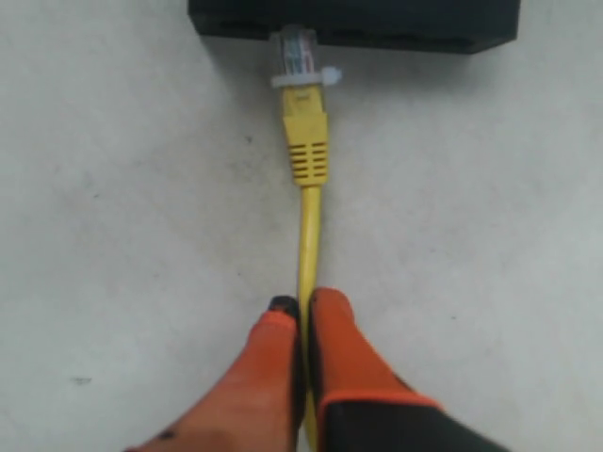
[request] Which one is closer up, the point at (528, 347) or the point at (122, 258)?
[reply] The point at (122, 258)
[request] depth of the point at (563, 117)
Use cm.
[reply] 14.8 cm
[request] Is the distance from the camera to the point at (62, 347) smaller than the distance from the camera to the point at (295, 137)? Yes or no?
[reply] No
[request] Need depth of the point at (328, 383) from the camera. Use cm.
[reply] 7.7 cm
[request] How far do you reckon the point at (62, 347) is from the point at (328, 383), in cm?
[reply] 9.7 cm
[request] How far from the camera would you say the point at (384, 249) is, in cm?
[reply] 14.6 cm
